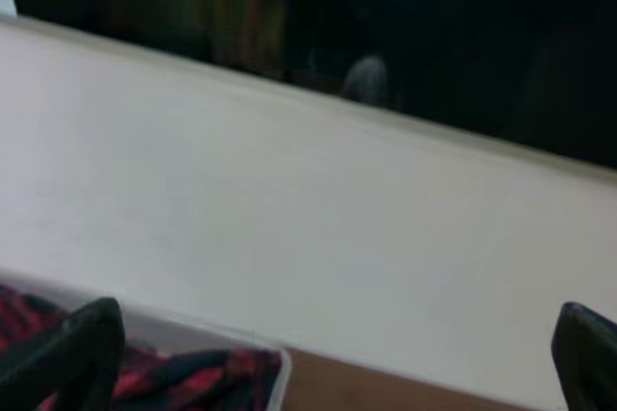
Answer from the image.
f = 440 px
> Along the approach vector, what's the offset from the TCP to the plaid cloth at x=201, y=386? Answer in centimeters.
16.9 centimeters
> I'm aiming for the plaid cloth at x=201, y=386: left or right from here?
Left
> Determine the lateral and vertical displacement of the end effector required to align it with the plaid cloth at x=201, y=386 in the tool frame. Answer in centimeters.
Left 10.7 centimeters, down 22.0 centimeters
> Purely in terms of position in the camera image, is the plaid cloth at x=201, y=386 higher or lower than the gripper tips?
Lower
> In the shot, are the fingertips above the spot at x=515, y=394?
Yes
